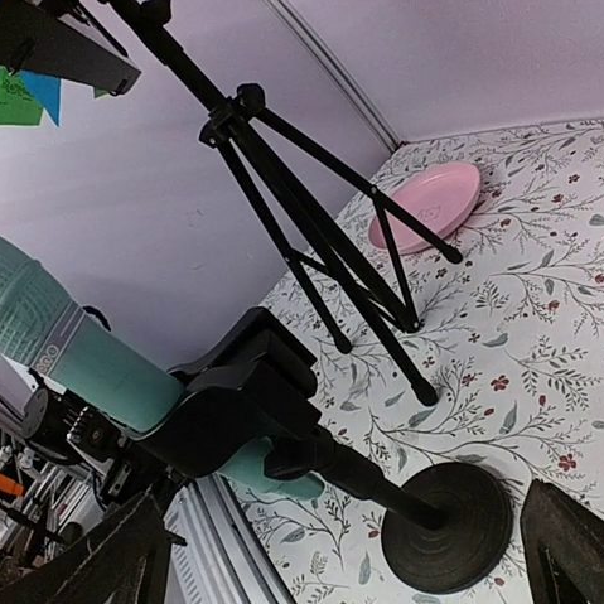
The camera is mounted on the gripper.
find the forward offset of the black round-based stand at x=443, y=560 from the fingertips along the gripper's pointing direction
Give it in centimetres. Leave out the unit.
9.6

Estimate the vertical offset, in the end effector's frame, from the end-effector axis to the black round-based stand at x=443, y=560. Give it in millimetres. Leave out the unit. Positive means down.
195

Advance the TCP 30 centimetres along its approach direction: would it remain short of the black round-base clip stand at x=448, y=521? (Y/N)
N

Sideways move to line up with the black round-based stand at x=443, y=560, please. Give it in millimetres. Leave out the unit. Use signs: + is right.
74

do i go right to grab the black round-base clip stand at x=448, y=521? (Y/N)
Y

